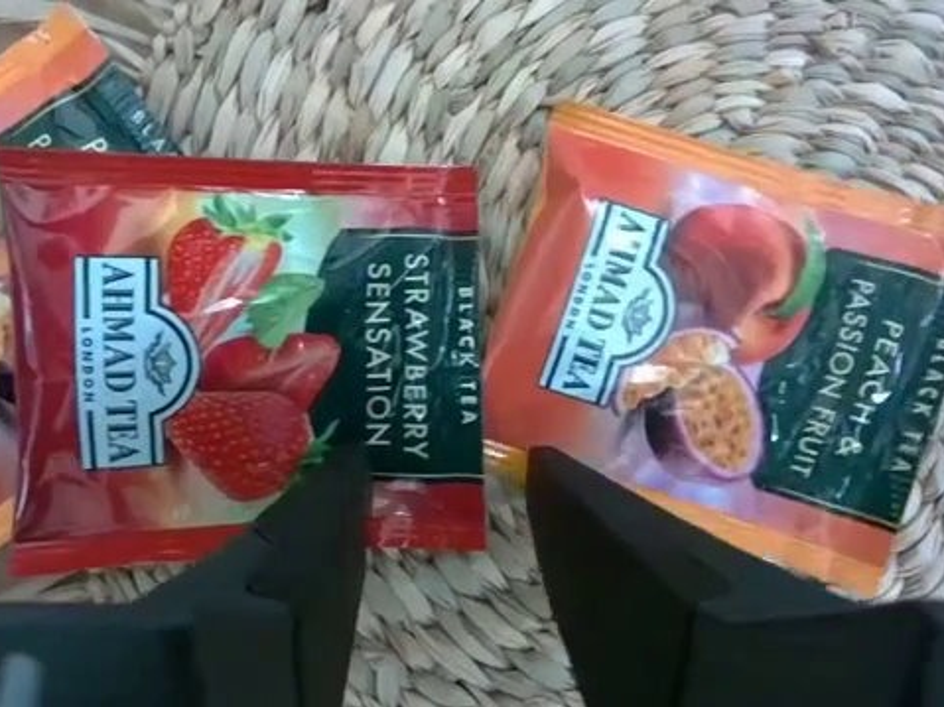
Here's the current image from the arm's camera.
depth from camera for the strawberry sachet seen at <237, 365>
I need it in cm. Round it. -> The strawberry sachet seen at <237, 365> has a depth from the camera of 10 cm.
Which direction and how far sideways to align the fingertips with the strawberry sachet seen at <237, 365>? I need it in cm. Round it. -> Centering the tool tip on the strawberry sachet seen at <237, 365> calls for a sideways translation of 3 cm to the left.
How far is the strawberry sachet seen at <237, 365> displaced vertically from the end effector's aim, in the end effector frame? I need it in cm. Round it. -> The TCP, moving up or down in the tool frame to center on the strawberry sachet seen at <237, 365>, needs to go 2 cm up.
